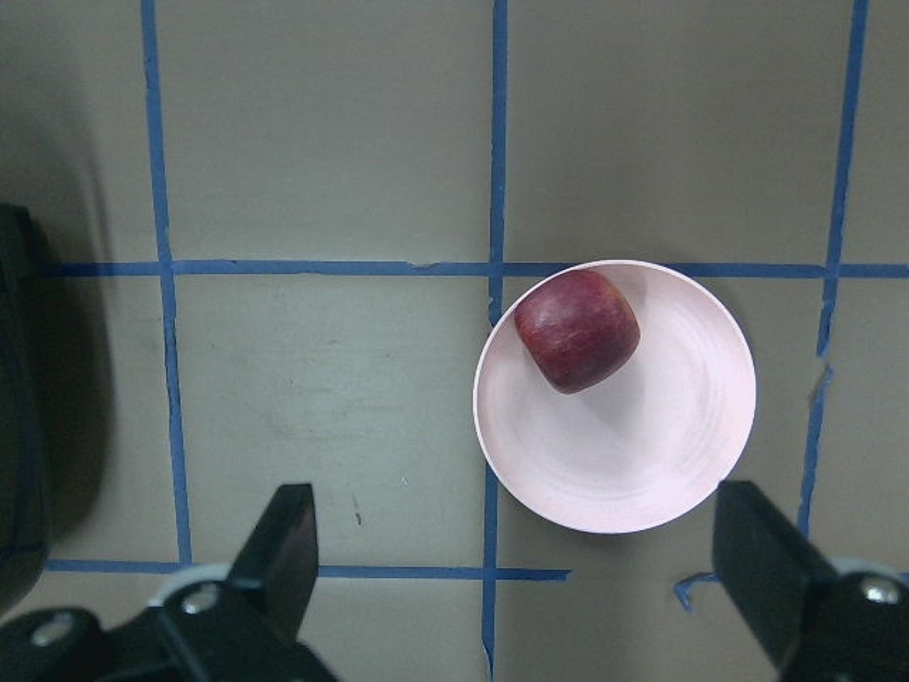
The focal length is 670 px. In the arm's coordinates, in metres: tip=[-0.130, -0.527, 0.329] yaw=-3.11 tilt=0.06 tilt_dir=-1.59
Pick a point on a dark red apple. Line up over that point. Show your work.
Dark red apple: at (577, 330)
Spot straight below the gripper: (492, 330)
Gap right in the image ≈ 0.051 m
Gap up in the image ≈ 0.005 m
Image right, in the arm's axes = (cos(yaw), sin(yaw)) = (cos(-3.11), sin(-3.11)) = (-1.000, -0.032)
Image up, in the arm's axes = (-sin(yaw), cos(yaw)) = (0.032, -1.000)
Move = gap right × image right + gap up × image up = 0.051 × (-1.000, -0.032) + 0.005 × (0.032, -1.000) = (-0.051, -0.007) m
Goal = tip + move = (-0.130, -0.527) + (-0.051, -0.007) = (-0.181, -0.534) m
Distance to move = √((-0.051)² + (-0.007)²) = 0.051 m
Already lined up (within 0.02 m)? 0.051 ≥ 0.02, so no
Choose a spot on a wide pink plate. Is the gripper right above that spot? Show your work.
Wide pink plate: at (654, 453)
Spot straight below the gripper: (492, 330)
Gap right in the image ≈ 0.119 m
Gap up in the image ≈ -0.099 m
Image right, in the arm's axes = (cos(yaw), sin(yaw)) = (cos(-3.11), sin(-3.11)) = (-1.000, -0.032)
Image up, in the arm's axes = (-sin(yaw), cos(yaw)) = (0.032, -1.000)
Move = gap right × image right + gap up × image up = 0.119 × (-1.000, -0.032) + (-0.099) × (0.032, -1.000) = (-0.122, 0.095) m
Goal = tip + move = (-0.130, -0.527) + (-0.122, 0.095) = (-0.252, -0.432) m
Distance to move = √((-0.122)² + 0.095²) = 0.155 m
Lined up (within 0.02 m)? 0.155 ≥ 0.02, so no
